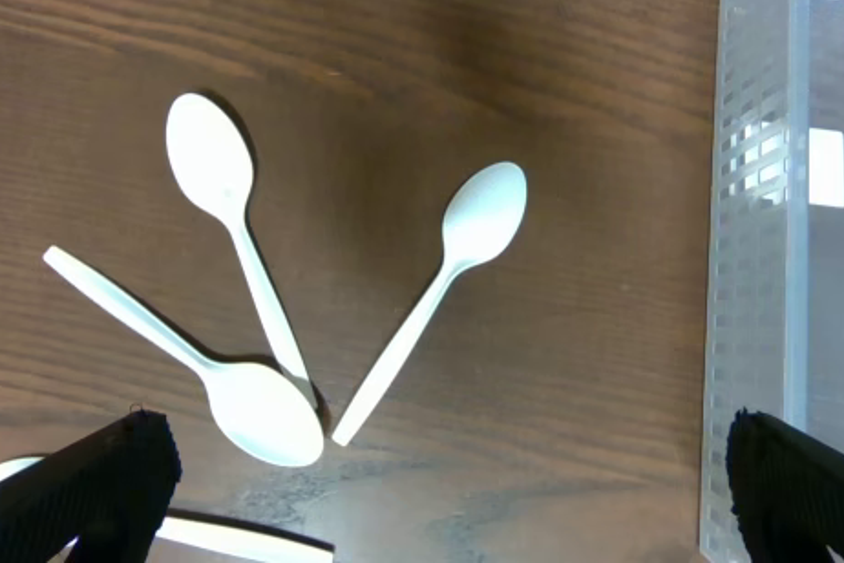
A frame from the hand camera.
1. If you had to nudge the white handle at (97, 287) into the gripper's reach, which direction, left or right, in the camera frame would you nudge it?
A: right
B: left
A
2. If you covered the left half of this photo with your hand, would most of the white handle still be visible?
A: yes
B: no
B
